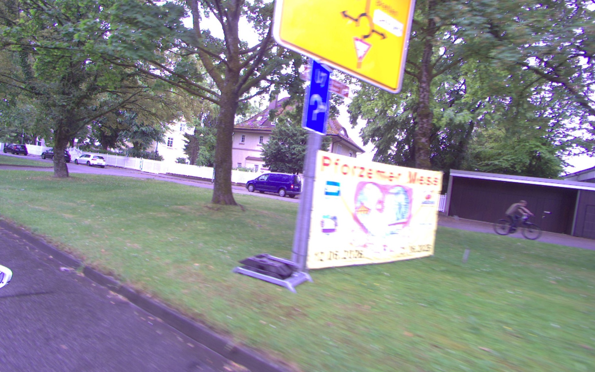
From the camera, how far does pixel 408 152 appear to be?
90.1 feet

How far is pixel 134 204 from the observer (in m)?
9.98

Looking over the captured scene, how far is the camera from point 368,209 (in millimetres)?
5429

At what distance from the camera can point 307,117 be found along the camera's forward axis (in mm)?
4066

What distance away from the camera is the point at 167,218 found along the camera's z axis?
835 centimetres

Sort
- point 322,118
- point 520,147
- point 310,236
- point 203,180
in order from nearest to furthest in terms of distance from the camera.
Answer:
1. point 322,118
2. point 310,236
3. point 520,147
4. point 203,180

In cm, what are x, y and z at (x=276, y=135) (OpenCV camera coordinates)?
(-234, -586, 3189)

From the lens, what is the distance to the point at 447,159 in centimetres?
2581

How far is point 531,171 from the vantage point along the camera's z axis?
89.2 feet

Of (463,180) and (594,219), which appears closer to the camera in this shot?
(594,219)

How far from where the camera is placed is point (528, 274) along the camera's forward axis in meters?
6.07

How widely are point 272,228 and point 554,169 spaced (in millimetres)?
31834

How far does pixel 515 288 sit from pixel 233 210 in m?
7.72

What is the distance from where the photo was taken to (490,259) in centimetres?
707

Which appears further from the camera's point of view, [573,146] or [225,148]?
[573,146]

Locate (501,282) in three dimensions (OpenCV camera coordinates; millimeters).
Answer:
(3499, 1467, 5282)

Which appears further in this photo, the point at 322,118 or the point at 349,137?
the point at 349,137

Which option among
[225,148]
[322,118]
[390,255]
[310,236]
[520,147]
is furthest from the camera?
[520,147]

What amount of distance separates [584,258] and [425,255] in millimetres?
6075

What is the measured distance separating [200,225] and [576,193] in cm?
2422

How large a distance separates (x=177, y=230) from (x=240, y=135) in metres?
35.5

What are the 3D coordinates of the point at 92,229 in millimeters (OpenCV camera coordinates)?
(-4317, 700, 6397)

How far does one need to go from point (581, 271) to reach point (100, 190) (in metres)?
16.8
